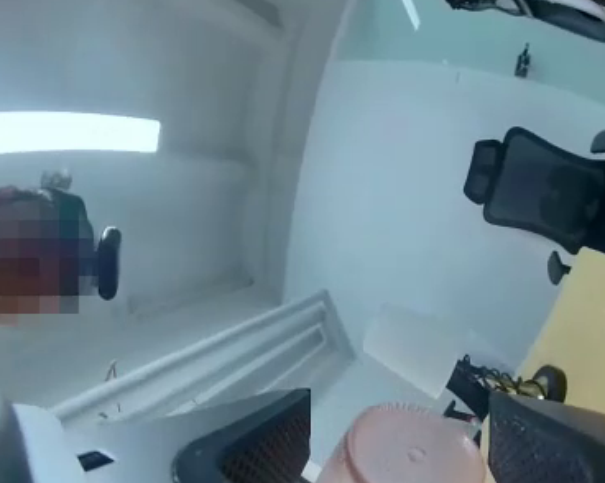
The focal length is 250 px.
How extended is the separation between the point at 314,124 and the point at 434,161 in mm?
1053

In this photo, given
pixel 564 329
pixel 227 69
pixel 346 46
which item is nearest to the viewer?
pixel 564 329

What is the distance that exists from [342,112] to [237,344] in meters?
1.787

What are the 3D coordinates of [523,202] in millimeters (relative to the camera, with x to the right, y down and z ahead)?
(1055, -232, 903)

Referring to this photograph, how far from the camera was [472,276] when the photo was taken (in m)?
1.290

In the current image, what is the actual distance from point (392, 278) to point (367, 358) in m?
0.775

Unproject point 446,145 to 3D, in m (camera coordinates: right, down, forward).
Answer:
(0.849, -0.636, 1.340)

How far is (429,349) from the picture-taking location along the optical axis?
1.155 ft

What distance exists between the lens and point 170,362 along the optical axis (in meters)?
1.185

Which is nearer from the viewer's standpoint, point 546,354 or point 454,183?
point 546,354

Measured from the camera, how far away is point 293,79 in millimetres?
2254

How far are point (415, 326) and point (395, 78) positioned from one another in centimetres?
177.2

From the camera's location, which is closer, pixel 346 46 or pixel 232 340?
pixel 232 340

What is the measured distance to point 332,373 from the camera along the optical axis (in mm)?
1820

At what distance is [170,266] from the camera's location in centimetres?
239.8

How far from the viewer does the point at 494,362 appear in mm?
1209

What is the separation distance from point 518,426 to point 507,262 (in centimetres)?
158.0

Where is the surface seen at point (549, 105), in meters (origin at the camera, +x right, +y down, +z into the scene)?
(1.309, -0.866, 0.884)

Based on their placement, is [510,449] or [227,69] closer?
[510,449]

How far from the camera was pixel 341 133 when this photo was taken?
1.852m

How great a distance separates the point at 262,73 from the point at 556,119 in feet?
8.588

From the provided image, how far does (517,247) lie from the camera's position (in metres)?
1.094

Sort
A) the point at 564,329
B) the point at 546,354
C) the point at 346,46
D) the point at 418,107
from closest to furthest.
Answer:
the point at 564,329
the point at 546,354
the point at 418,107
the point at 346,46
